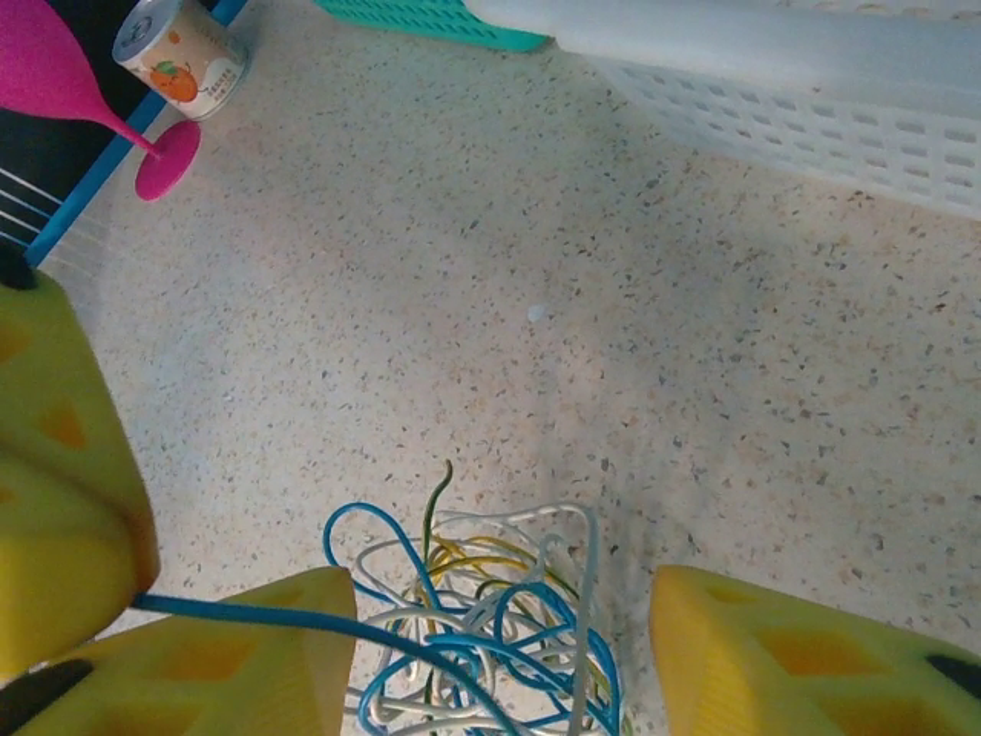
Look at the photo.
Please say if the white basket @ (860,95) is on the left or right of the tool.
Right.

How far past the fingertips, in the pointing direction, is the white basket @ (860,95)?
0.052 m.

